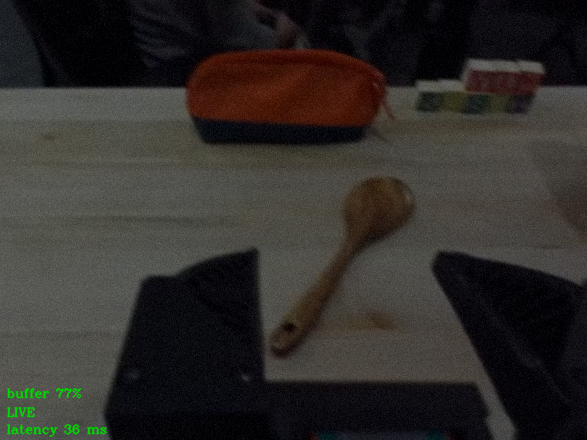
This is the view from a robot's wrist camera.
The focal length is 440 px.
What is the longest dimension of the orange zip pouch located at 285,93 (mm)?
239 millimeters
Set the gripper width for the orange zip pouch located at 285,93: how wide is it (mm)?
108 millimeters
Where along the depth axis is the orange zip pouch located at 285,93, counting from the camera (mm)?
524 millimeters
